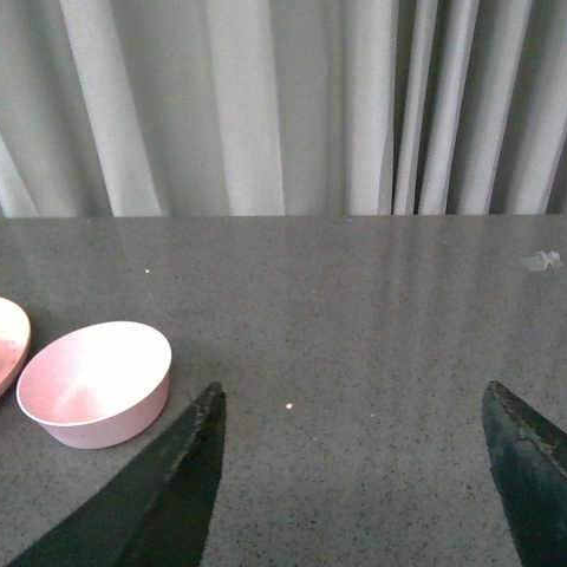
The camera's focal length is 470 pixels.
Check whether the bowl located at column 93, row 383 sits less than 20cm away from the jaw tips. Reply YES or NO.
NO

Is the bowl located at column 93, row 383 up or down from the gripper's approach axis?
down

